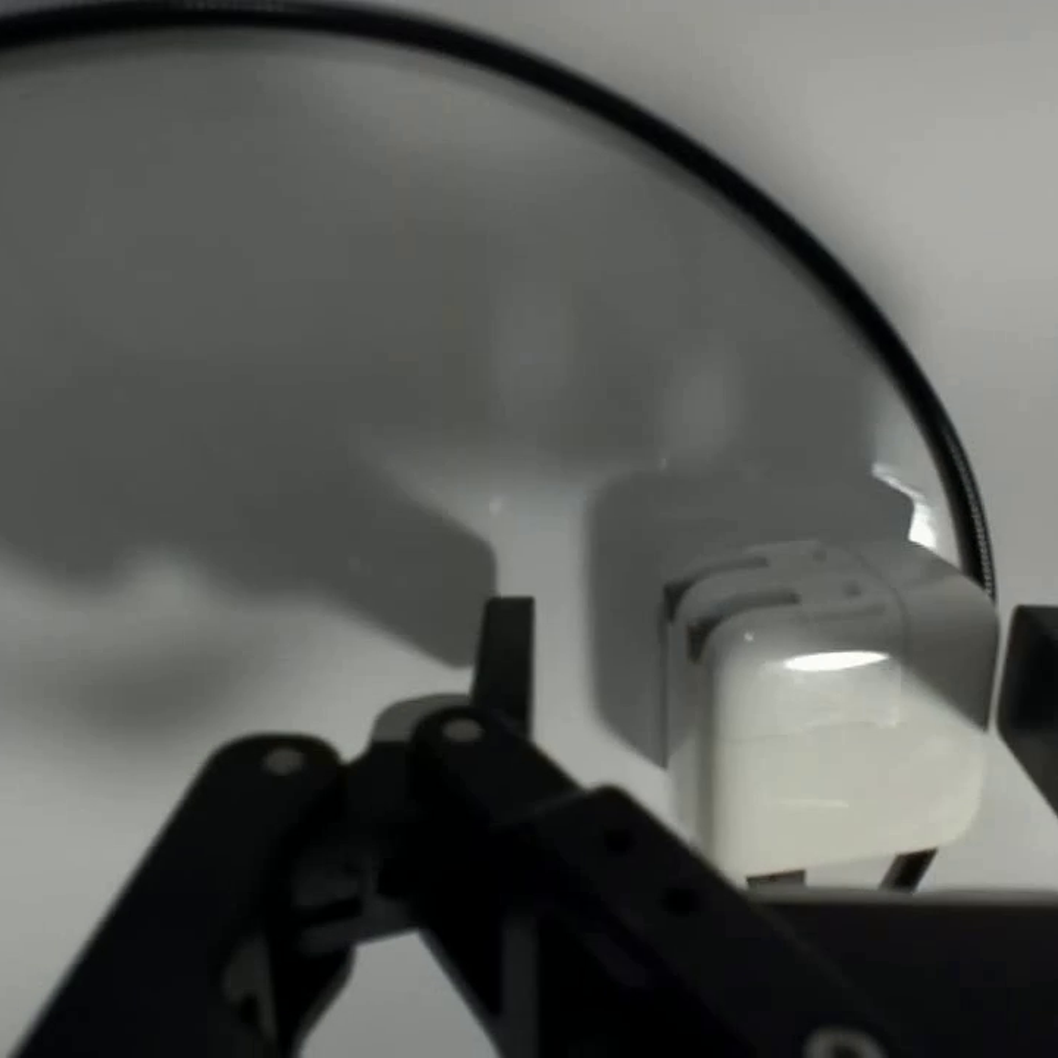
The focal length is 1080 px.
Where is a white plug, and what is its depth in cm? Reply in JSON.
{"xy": [828, 644], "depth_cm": 15.6}
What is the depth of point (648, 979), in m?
0.079
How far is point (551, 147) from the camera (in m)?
0.153
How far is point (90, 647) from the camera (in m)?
0.166
